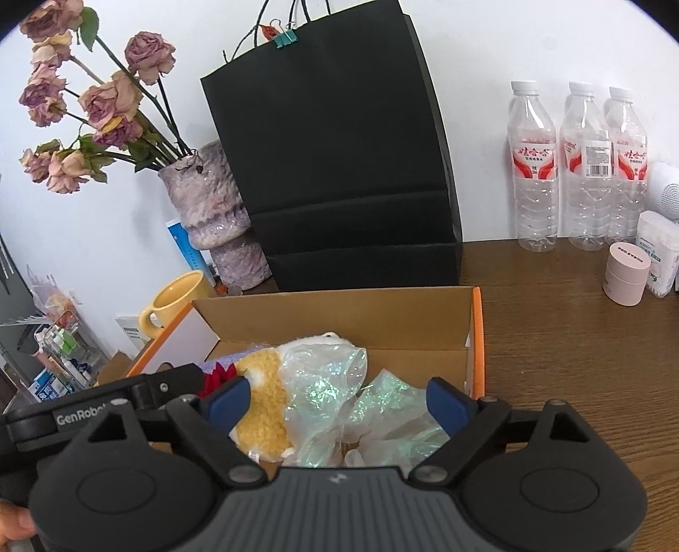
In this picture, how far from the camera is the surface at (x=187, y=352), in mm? 354
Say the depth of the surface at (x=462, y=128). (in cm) 34.2
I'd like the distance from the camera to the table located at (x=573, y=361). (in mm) 226
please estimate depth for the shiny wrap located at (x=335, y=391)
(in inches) 8.4
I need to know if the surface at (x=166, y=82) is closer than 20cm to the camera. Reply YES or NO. NO
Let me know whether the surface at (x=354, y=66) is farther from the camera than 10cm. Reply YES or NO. YES
